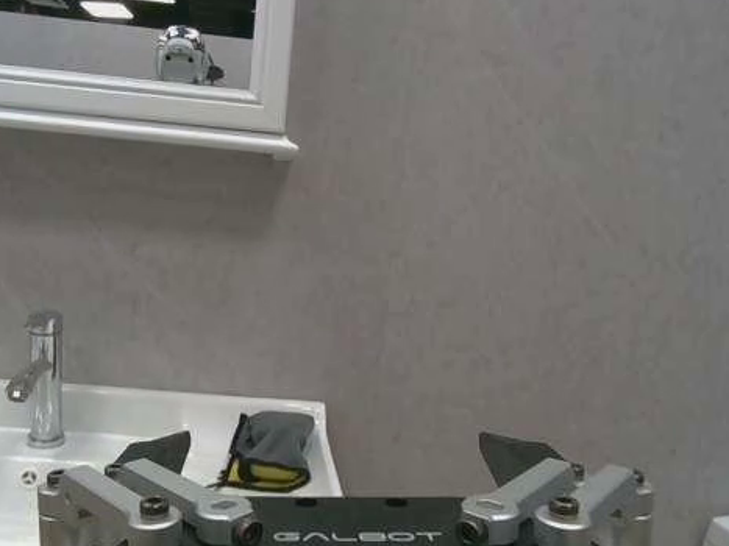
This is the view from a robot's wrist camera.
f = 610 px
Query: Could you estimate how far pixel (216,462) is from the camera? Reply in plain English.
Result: Pixel (216,462) sits 83.8 centimetres from the camera.
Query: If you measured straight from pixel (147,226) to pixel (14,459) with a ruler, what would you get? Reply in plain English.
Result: Going straight from pixel (147,226) to pixel (14,459) covers 37.4 centimetres.
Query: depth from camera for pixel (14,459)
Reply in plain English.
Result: From the lens, pixel (14,459) is about 77.7 centimetres away.
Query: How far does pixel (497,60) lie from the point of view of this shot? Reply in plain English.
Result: Seen from the camera, pixel (497,60) lies at a depth of 91.6 centimetres.
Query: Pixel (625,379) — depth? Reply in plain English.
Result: From the lens, pixel (625,379) is about 102.8 centimetres away.
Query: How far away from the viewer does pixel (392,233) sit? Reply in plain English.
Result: Pixel (392,233) has a depth from the camera of 93.2 centimetres.
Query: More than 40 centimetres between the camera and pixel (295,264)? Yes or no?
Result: Yes.
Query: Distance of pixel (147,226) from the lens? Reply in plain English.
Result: The estimated depth of pixel (147,226) from the camera is 87.2 centimetres.
